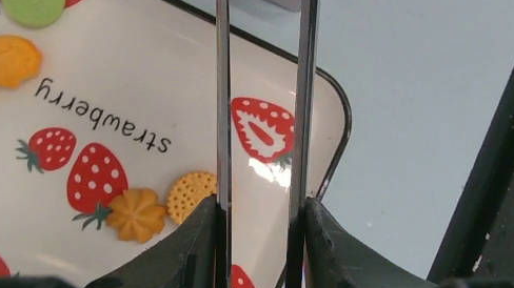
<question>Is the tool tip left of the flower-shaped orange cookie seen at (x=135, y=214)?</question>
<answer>Nope</answer>
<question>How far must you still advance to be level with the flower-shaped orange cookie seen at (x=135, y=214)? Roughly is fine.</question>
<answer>About 8 cm</answer>
